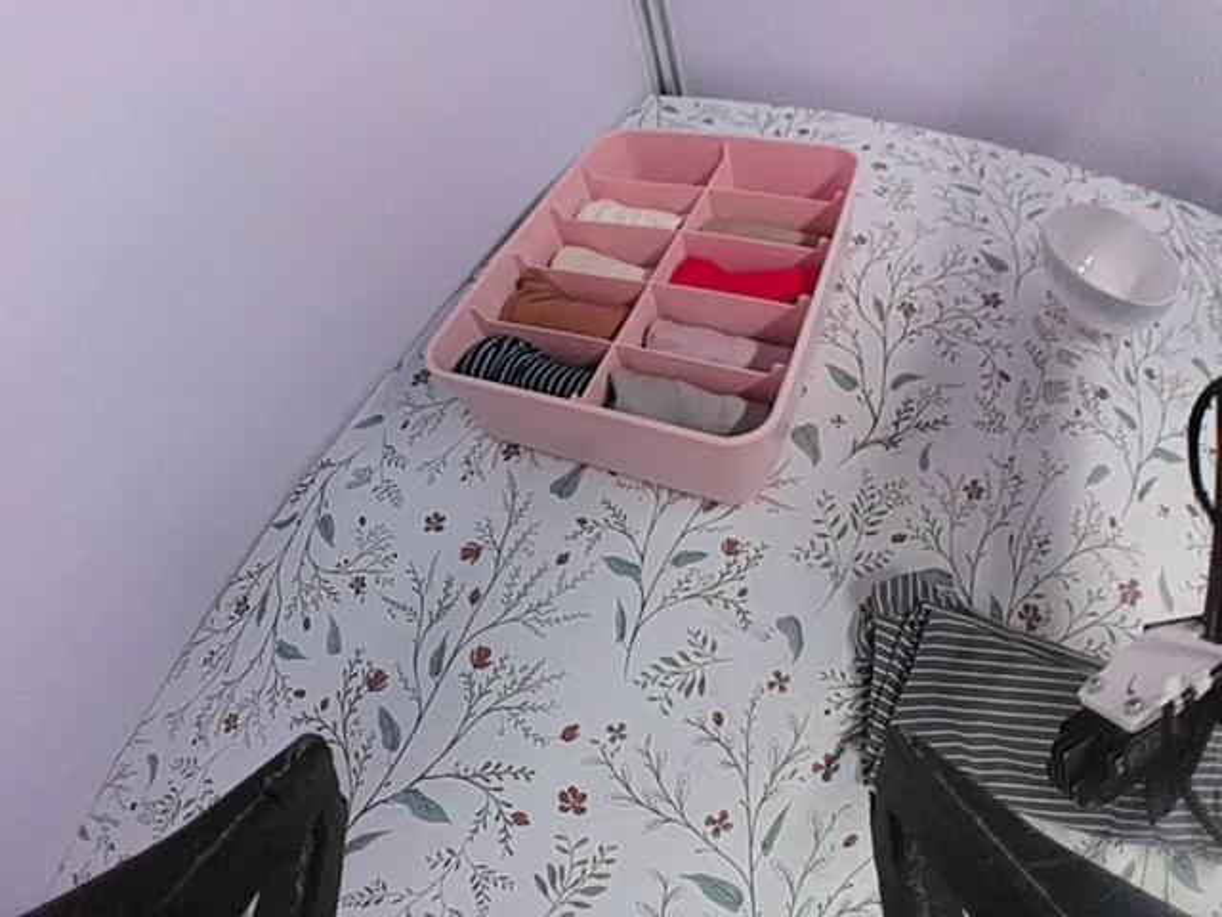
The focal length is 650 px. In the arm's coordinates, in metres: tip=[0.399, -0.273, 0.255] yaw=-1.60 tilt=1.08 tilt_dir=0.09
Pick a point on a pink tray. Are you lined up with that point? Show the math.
Pink tray: at (669, 449)
Going straight down, the gripper lands at: (711, 832)
Offset right in the image ≈ -0.007 m
Offset up in the image ≈ 0.199 m
Image right, in the arm's axes = (cos(yaw), sin(yaw)) = (cos(-1.60), sin(-1.60)) = (-0.029, -1.000)
Image up, in the arm's axes = (-sin(yaw), cos(yaw)) = (1.000, -0.029)
Move = offset right × image right + offset up × image up = -0.007 × (-0.029, -1.000) + 0.199 × (1.000, -0.029) = (0.199, 0.001) m
Target = tip + move = (0.399, -0.273) + (0.199, 0.001) = (0.598, -0.272) m
Distance to move = √(0.199² + 0.001²) = 0.199 m
Lined up (within 0.02 m)? 0.199 ≥ 0.02, so no
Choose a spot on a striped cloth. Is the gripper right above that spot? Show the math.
Striped cloth: at (503, 358)
Going straight down, the gripper lands at: (711, 832)
Offset right in the image ≈ -0.114 m
Offset up in the image ≈ 0.290 m
Image right, in the arm's axes = (cos(yaw), sin(yaw)) = (cos(-1.60), sin(-1.60)) = (-0.029, -1.000)
Image up, in the arm's axes = (-sin(yaw), cos(yaw)) = (1.000, -0.029)
Move = offset right × image right + offset up × image up = -0.114 × (-0.029, -1.000) + 0.290 × (1.000, -0.029) = (0.293, 0.106) m
Target = tip + move = (0.399, -0.273) + (0.293, 0.106) = (0.692, -0.167) m
Distance to move = √(0.293² + 0.106²) = 0.312 m
Lined up (within 0.02 m)? 0.312 ≥ 0.02, so no
